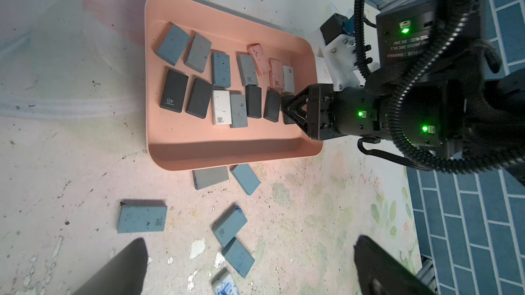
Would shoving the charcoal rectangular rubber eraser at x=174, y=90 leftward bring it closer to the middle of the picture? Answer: no
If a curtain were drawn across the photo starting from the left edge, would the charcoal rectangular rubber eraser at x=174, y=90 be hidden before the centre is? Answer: yes
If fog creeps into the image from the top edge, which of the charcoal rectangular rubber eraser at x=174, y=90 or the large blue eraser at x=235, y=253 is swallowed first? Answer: the charcoal rectangular rubber eraser
